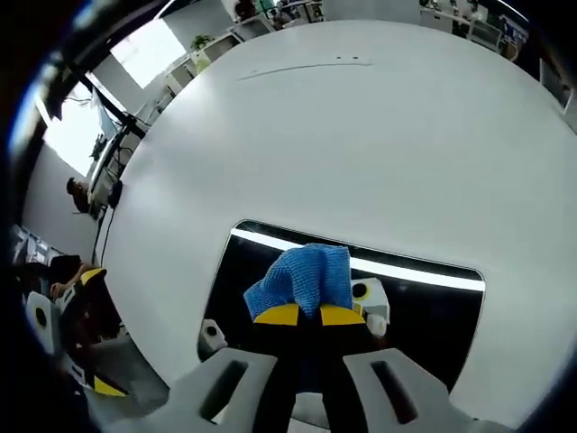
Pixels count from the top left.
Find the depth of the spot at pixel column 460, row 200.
13 centimetres
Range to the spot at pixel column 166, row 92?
294 centimetres
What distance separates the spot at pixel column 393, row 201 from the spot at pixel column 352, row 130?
9 centimetres
